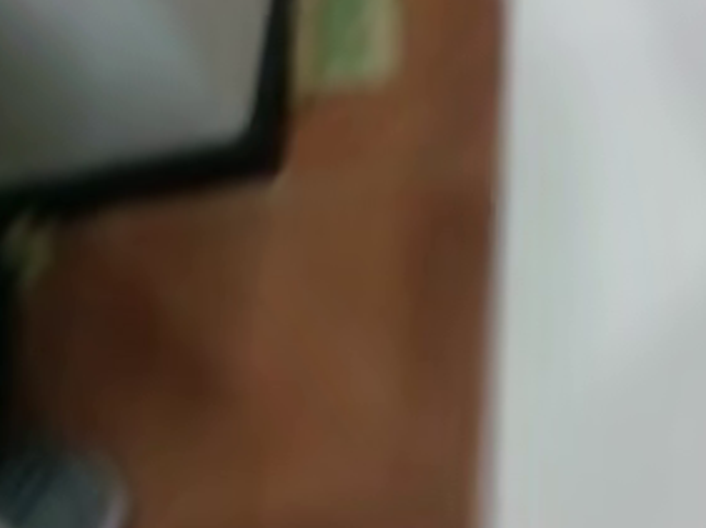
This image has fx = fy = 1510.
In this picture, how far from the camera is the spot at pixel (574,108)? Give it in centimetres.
The distance between the lens and the spot at pixel (574,108) is 40.3 cm.
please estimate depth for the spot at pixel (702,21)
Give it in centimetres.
The spot at pixel (702,21) lies at roughly 40.0 cm from the camera.
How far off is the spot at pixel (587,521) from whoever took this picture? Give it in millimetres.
The camera sees the spot at pixel (587,521) at a depth of 339 mm.
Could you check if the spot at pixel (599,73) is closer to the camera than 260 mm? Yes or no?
No
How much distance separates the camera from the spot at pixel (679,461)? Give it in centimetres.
Along the camera's viewing axis, the spot at pixel (679,461) is 33.6 cm out.
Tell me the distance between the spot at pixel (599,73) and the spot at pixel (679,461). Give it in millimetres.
Taking depth into account, the spot at pixel (599,73) and the spot at pixel (679,461) are 116 mm apart.
